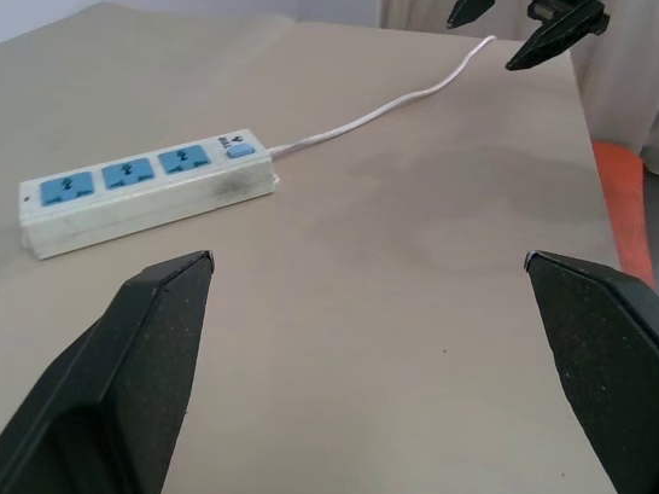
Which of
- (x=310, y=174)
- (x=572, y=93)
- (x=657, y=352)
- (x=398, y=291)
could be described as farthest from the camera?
(x=572, y=93)

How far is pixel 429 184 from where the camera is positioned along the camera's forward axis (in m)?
0.39

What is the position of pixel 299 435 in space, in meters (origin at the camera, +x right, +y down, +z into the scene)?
(-0.014, 0.088, 0.224)

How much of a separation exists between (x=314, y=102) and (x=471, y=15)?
0.612 feet

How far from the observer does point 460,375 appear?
249mm

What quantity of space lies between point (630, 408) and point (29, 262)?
0.34m

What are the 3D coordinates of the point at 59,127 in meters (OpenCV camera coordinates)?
(-0.271, -0.120, 0.466)

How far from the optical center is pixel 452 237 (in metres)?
0.33

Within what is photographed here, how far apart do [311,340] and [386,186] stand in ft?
0.54

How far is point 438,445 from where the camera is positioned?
0.22m

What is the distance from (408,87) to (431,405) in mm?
405

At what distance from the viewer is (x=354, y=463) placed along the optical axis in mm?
214

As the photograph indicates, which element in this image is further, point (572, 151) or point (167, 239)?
point (572, 151)

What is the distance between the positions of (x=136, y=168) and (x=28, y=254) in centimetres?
9.3

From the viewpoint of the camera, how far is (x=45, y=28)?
73.5cm

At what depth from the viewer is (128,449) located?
0.209ft

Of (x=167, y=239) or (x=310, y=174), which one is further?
(x=310, y=174)

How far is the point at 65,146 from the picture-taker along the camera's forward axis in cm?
43.3

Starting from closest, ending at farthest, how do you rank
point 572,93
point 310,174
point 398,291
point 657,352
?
point 657,352 → point 398,291 → point 310,174 → point 572,93

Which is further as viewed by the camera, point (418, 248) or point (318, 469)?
point (418, 248)

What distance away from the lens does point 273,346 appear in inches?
10.33

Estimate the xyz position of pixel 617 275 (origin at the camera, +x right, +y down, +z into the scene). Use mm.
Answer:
(48, 5, 79)

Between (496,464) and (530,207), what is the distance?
21.1 centimetres
